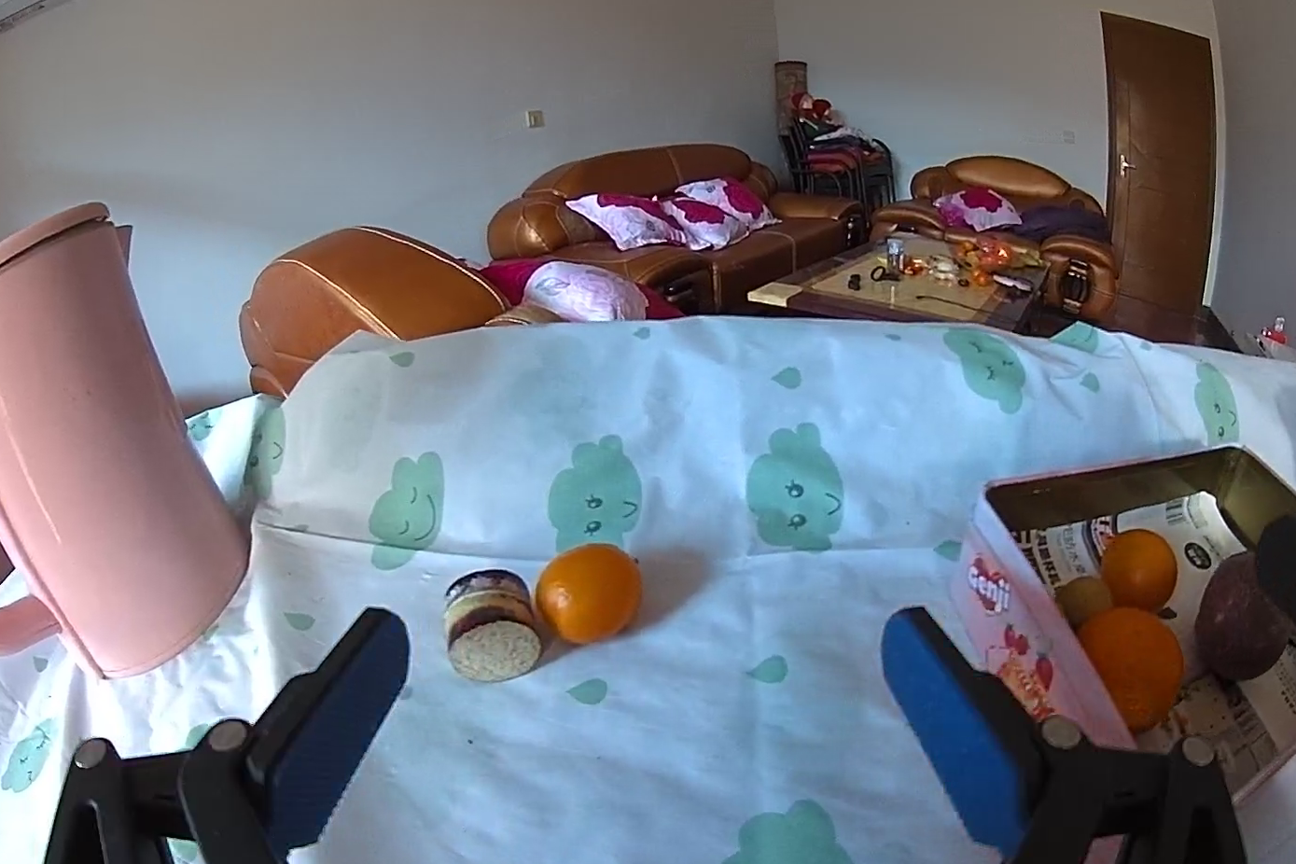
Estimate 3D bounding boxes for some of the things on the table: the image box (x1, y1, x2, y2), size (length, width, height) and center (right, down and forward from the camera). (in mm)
1. small round jar: [444, 568, 545, 682], [33, 27, 29], [-56, 70, 191] mm

